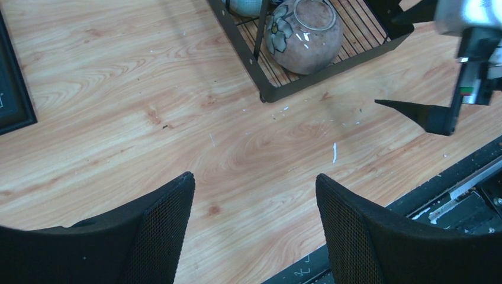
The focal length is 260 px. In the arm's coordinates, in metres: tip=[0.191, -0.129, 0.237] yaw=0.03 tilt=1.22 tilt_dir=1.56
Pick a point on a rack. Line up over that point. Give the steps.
Rack: pixel (373, 36)
Where the gripper would land: (236, 210)
Gap right in the image ≈ 0.235 m
Gap up in the image ≈ 0.312 m
Image right, in the arm's axes = (cos(yaw), sin(yaw)) = (cos(0.03), sin(0.03)) = (1.000, 0.030)
Image up, in the arm's axes = (-sin(yaw), cos(yaw)) = (-0.030, 1.000)
Move = gap right · image right + gap up · image up = 0.235 · (1.000, 0.030) + 0.312 · (-0.030, 1.000) = (0.226, 0.319) m
Target = tip + move = (0.191, -0.129) + (0.226, 0.319) = (0.417, 0.190) m
Length of the move = √(0.226² + 0.319²) = 0.391 m
Already lined up (within 0.02 m)? 0.391 ≥ 0.02, so no
